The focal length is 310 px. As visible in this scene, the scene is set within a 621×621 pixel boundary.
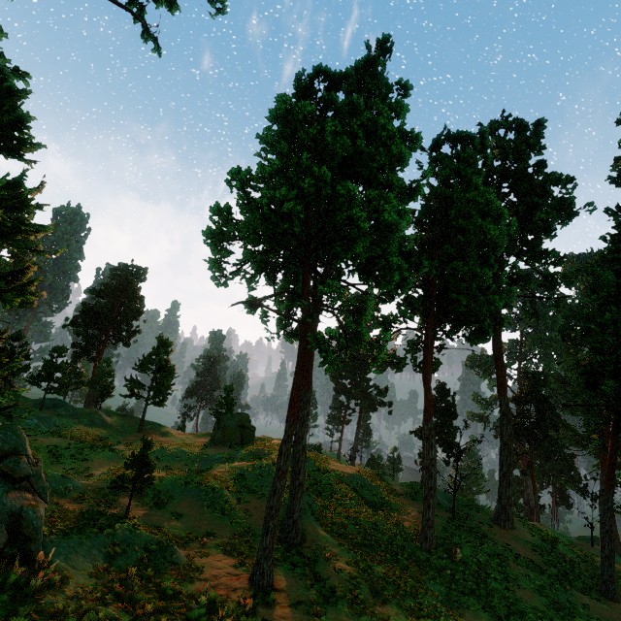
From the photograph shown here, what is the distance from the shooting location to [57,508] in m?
14.2

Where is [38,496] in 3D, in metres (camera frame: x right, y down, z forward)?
(-8.53, 5.83, 9.73)

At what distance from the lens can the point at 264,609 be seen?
10344mm

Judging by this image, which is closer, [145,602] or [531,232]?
[145,602]

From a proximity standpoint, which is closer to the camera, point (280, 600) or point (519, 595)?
point (280, 600)

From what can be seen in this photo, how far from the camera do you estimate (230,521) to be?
16.5 m

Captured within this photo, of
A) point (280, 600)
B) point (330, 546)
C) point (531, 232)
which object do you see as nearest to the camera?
point (280, 600)

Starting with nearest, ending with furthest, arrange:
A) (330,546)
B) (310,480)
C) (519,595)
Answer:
1. (330,546)
2. (519,595)
3. (310,480)

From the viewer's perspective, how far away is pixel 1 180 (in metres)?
9.62

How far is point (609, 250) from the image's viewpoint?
2255 cm

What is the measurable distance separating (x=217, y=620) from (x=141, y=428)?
1266 inches

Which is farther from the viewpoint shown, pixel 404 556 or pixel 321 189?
pixel 404 556

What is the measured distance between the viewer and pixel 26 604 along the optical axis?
277 inches

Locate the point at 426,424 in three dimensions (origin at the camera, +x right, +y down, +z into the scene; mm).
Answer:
(7667, 7539, 20531)

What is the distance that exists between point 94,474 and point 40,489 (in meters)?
15.2

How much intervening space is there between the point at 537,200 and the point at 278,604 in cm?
3703

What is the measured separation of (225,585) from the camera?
37.4ft

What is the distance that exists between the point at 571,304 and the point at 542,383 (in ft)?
110

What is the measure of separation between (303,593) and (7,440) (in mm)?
11582

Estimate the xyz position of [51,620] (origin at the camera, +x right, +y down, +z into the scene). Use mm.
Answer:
(-5644, 6767, 6777)

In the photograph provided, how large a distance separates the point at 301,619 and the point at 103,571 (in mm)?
6607

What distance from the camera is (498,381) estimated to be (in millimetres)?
28219

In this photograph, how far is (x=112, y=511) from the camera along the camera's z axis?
15242 mm
